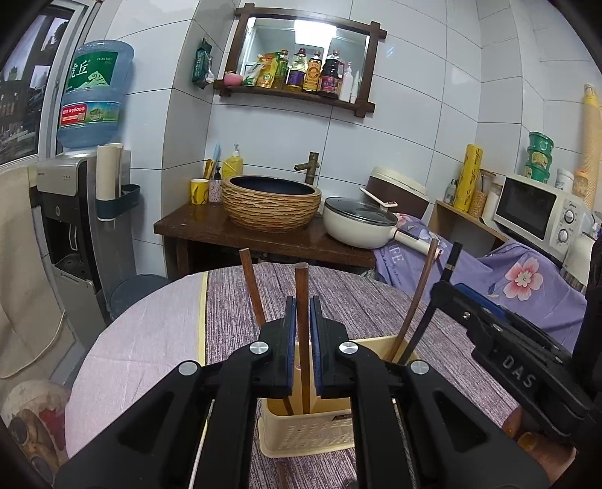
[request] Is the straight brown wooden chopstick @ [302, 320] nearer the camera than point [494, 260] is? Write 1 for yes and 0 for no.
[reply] 1
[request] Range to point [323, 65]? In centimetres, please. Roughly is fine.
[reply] 82cm
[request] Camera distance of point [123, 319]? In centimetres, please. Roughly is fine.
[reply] 31cm
